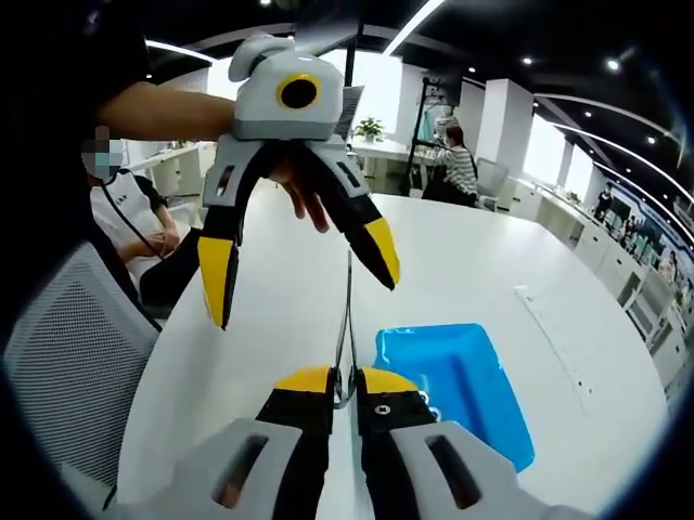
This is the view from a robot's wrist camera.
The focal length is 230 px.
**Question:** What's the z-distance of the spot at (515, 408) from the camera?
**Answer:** 5.2 in.

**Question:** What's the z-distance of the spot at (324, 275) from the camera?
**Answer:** 13.6 in.

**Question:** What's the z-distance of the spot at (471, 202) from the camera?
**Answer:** 74.0 in.

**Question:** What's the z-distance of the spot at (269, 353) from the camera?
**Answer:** 8.9 in.

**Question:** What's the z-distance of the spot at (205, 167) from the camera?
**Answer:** 102.6 in.

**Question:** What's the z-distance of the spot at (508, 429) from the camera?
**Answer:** 5.0 in.

